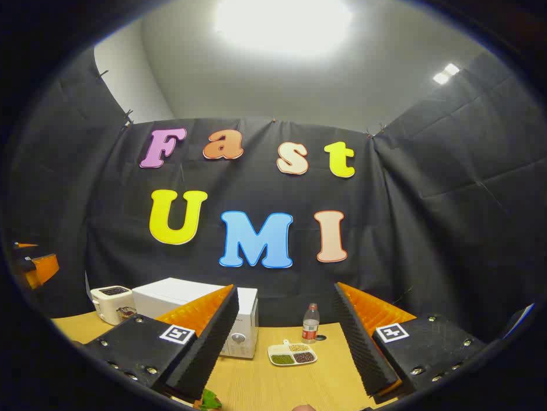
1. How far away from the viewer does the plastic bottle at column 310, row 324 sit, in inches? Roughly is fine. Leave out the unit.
22
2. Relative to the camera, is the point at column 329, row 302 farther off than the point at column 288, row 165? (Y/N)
N.
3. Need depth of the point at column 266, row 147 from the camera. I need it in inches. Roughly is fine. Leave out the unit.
41
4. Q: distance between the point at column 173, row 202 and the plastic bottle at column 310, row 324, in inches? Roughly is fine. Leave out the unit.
35
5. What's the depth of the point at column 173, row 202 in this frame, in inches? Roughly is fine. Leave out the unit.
34
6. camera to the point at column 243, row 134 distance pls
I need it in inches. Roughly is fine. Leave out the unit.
41
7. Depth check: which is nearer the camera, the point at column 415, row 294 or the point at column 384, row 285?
point at column 415, row 294
